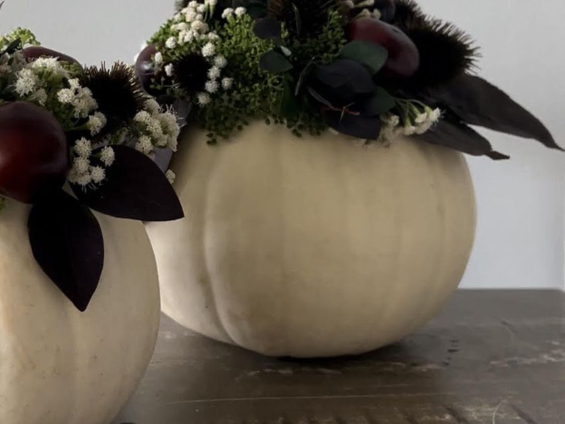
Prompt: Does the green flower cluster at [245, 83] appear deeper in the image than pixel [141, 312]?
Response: yes

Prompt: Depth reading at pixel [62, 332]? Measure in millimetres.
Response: From the lens, pixel [62, 332] is about 619 mm away.

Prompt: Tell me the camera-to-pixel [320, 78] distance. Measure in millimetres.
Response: Relative to the camera, pixel [320, 78] sits at a depth of 744 mm.

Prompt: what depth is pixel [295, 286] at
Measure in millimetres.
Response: The distance between the lens and pixel [295, 286] is 777 mm.

